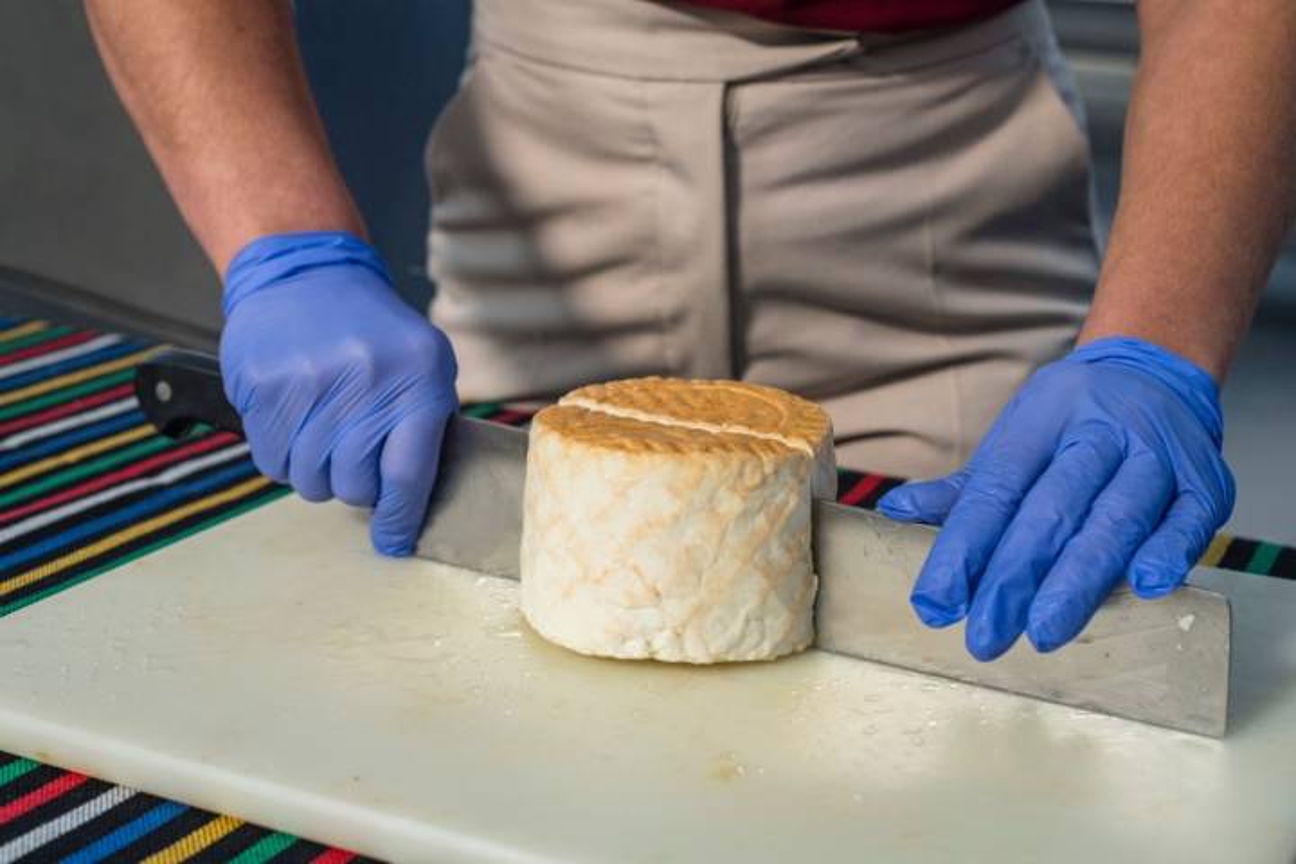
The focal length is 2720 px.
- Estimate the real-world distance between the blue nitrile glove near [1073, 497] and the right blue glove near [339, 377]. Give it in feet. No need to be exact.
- 1 ft
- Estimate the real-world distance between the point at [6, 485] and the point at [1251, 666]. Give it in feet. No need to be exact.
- 2 ft
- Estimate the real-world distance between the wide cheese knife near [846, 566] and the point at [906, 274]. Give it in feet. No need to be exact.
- 1 ft
